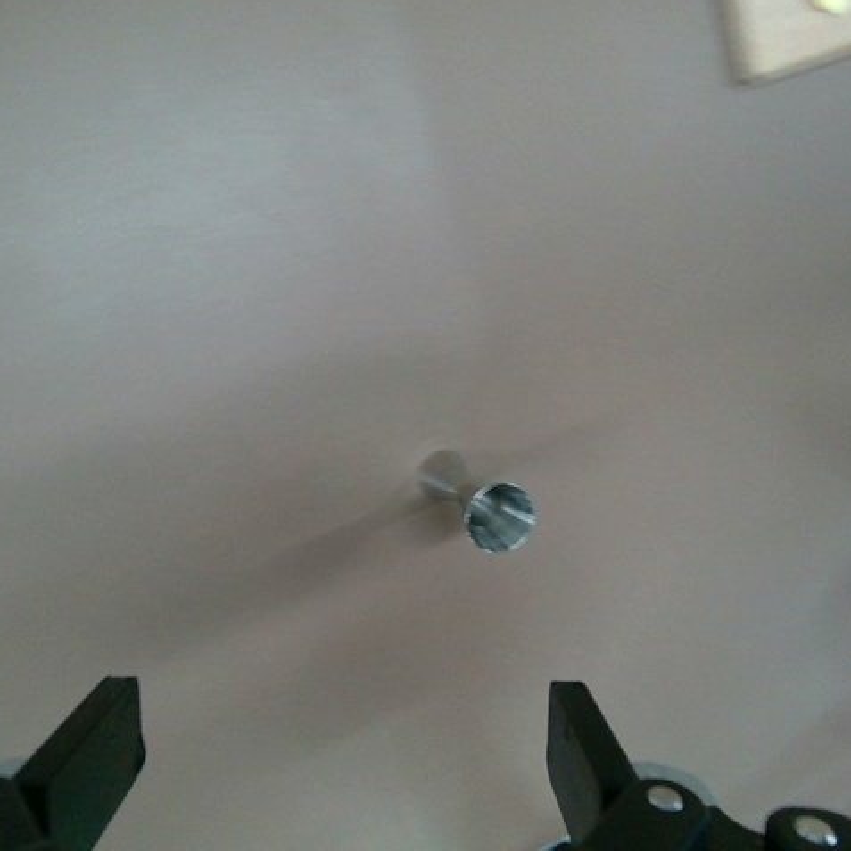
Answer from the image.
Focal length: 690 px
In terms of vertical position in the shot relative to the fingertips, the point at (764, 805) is further down.
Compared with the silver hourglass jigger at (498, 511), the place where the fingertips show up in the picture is lower.
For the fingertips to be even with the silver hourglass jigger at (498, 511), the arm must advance 297 millimetres.
